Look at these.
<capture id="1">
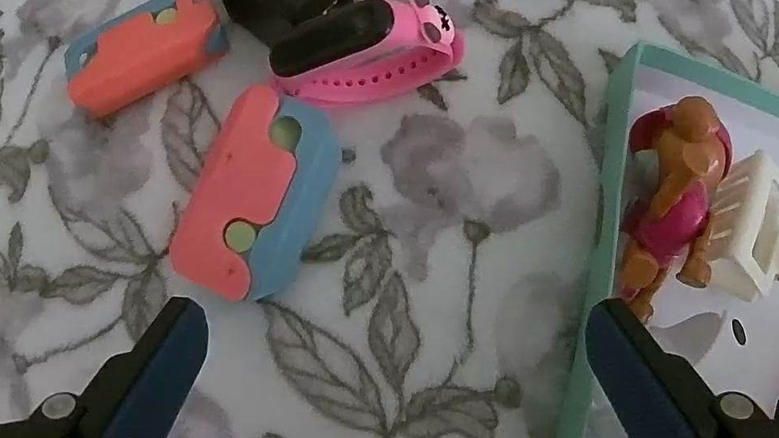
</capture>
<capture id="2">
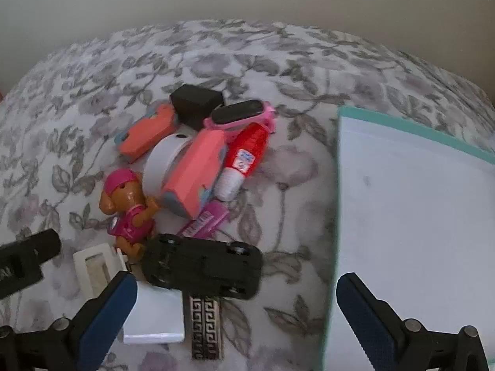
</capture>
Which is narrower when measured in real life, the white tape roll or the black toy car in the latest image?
The white tape roll.

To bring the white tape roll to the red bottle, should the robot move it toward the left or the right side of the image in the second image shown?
Right.

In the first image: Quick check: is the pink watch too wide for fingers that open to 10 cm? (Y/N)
N.

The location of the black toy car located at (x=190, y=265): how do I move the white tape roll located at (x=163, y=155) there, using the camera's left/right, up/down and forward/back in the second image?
2.6 cm to the right, then 7.2 cm down, then 3.3 cm back.

